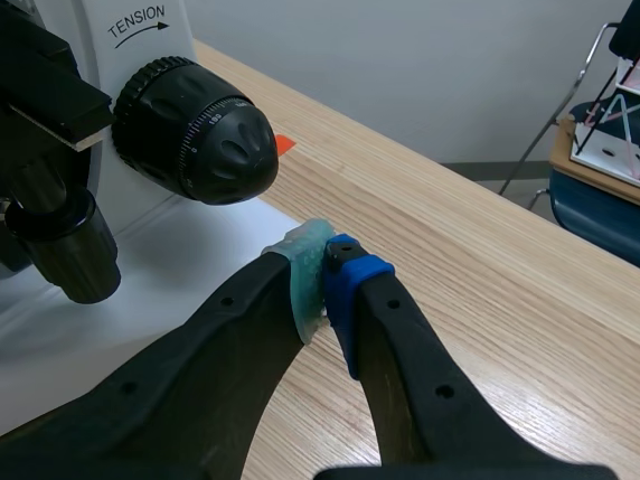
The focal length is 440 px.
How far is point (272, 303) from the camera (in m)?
0.099
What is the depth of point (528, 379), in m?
0.276
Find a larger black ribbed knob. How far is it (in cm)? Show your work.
Pixel: (187, 130)
Edge pixels: (122, 90), (272, 180)
Span in the image = sqrt((272 - 122)^2 + (180 - 90)^2) = 175 px
True span ≈ 6.7 cm
Depth = focal length * true span / span in the image = 440 * 6.7 / 175 = 16.8 cm
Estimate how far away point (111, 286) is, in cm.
17.5
